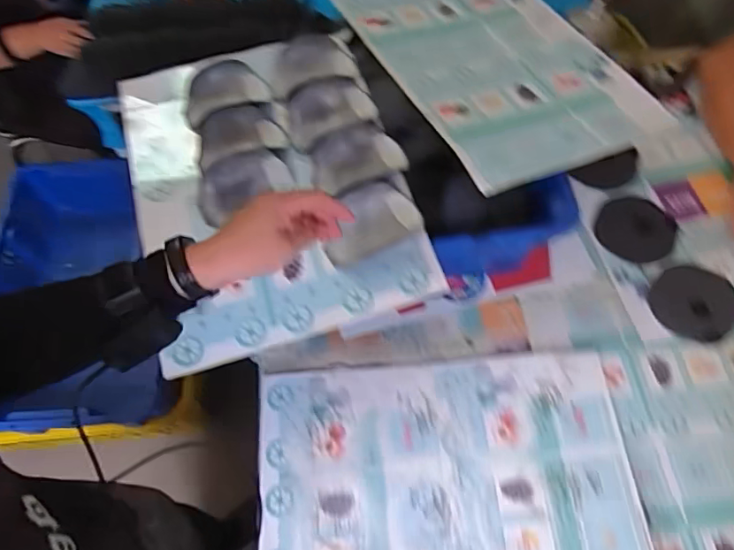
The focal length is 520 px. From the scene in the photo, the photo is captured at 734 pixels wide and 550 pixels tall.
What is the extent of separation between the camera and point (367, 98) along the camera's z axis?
0.84 metres

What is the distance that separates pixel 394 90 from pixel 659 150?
1.991 feet

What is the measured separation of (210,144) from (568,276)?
2.067 feet

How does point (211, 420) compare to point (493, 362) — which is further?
point (211, 420)

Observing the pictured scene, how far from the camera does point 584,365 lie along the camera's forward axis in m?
0.82

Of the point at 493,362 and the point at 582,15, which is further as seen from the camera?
the point at 582,15

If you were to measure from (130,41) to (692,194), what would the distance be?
3.832 feet

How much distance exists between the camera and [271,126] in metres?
0.84

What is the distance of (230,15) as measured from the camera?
3.384ft

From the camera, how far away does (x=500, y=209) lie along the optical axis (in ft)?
2.68

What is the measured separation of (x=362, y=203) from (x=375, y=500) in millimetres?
424

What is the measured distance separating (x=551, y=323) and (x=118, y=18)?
1062 mm

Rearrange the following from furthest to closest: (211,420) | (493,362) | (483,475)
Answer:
1. (211,420)
2. (493,362)
3. (483,475)

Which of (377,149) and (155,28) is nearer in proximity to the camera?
(377,149)

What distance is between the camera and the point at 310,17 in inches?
43.16

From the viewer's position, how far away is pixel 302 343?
2.824 ft

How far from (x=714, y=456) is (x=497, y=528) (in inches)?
13.58

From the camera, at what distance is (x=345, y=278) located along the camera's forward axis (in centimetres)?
71.6

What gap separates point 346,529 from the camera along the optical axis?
73.2 cm

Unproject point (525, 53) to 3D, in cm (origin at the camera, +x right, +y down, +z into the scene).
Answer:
(27.6, -38.5, 90.1)

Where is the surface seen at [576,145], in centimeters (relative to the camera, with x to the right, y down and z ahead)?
(31.8, -19.7, 78.9)

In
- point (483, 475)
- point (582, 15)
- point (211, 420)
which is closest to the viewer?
point (483, 475)

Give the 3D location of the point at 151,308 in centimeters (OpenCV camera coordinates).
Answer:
(-19.8, 3.1, 47.8)
